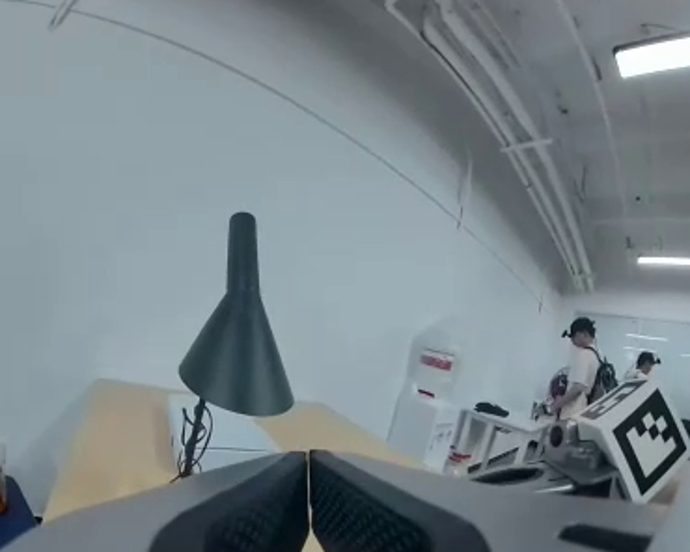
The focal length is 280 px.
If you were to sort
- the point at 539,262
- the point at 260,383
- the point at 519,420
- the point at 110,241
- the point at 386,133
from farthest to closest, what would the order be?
the point at 539,262 → the point at 519,420 → the point at 386,133 → the point at 110,241 → the point at 260,383

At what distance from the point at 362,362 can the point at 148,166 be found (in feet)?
4.439

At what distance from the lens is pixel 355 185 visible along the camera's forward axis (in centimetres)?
146.1

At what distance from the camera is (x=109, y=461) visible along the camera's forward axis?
0.360 metres

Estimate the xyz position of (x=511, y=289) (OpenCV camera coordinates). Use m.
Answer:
(1.736, 0.117, 2.781)

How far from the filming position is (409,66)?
5.948ft

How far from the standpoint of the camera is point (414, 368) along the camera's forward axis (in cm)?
170.8

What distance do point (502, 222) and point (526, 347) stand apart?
1.674 metres

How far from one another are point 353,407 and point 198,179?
4.414 feet

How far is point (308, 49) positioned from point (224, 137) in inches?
29.85

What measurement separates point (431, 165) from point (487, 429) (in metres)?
2.475

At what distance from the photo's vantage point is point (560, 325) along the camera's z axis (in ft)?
14.465

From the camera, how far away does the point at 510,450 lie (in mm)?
3367

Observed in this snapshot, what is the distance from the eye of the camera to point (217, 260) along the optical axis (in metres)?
1.015

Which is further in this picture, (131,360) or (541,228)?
(541,228)

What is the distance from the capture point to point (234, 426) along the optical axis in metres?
0.607

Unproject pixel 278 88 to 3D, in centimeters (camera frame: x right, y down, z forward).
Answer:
(-28.4, -89.4, 119.1)

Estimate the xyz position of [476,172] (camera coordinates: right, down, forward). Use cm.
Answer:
(112.7, -88.6, 230.7)

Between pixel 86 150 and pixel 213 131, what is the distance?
1.609 ft

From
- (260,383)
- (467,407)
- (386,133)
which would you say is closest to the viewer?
(260,383)

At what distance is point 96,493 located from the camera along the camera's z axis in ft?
0.882

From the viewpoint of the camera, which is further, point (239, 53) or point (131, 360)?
point (239, 53)

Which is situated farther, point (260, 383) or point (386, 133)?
point (386, 133)
